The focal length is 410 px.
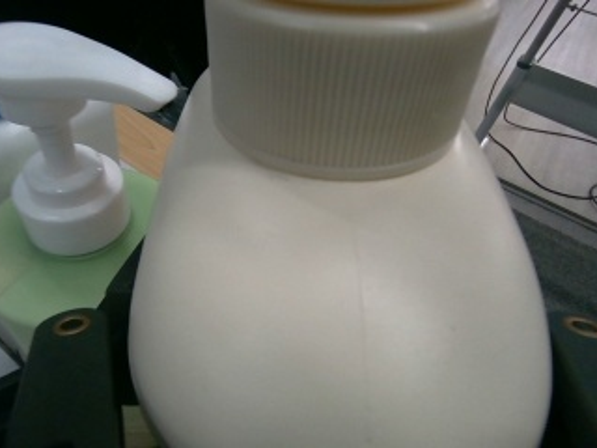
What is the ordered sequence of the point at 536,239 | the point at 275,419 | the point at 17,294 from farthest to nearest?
the point at 536,239, the point at 17,294, the point at 275,419

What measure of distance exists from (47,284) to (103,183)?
0.130ft

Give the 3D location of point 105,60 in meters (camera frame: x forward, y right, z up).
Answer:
(0.099, -0.049, 0.042)

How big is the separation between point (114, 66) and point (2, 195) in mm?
99

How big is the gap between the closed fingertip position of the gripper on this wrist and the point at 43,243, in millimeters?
85

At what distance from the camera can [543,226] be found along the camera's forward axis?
144.6 centimetres

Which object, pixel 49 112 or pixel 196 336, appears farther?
pixel 49 112

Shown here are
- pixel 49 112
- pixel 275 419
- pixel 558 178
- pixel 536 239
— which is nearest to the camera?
pixel 275 419

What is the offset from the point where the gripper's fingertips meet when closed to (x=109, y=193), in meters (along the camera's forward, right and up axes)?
(0.015, -0.061, 0.016)

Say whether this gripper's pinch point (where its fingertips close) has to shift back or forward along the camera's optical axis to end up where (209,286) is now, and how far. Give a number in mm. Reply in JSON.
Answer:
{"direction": "back", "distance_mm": 49}

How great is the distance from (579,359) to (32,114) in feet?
0.424

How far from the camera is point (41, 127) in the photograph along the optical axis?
0.105 meters

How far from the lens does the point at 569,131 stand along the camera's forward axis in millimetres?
1886

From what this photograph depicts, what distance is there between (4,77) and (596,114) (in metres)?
1.702

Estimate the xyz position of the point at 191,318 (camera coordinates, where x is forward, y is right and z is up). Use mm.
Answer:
(62, -17, -15)

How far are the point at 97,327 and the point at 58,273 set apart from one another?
0.246ft

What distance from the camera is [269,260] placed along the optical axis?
0.064 meters

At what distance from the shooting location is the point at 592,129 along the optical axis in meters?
1.435

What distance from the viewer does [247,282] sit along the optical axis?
0.205ft

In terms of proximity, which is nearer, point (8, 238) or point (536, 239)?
point (8, 238)

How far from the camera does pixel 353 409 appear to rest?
5.5cm

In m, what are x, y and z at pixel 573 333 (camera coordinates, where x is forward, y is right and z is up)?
(0.077, 0.049, -0.020)

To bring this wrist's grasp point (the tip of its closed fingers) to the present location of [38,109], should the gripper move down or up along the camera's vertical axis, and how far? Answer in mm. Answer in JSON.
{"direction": "up", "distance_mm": 36}

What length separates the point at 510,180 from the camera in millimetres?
1587

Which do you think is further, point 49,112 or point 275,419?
point 49,112

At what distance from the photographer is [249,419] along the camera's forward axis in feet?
0.179

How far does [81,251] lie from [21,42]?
66mm
